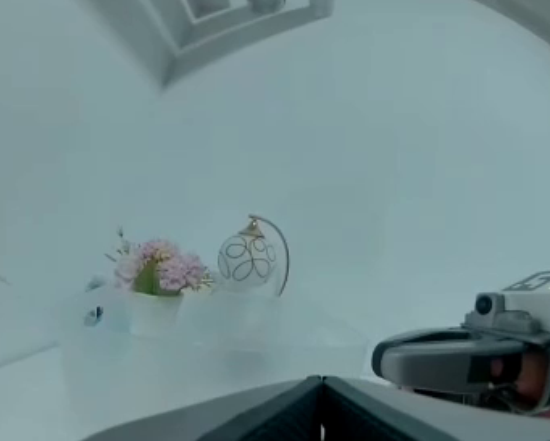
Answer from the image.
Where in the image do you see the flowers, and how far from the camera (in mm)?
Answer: column 163, row 265, 302 mm
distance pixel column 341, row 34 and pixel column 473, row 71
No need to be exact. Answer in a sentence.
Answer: From pixel column 341, row 34 to pixel column 473, row 71 it is 546 mm.
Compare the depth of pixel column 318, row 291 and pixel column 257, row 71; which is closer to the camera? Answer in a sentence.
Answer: For pixel column 318, row 291 versus pixel column 257, row 71, closer to the camera is pixel column 318, row 291.
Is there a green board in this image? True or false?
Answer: False
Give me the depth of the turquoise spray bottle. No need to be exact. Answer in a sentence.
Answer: I can't answer that: there isn't a turquoise spray bottle in the photo.
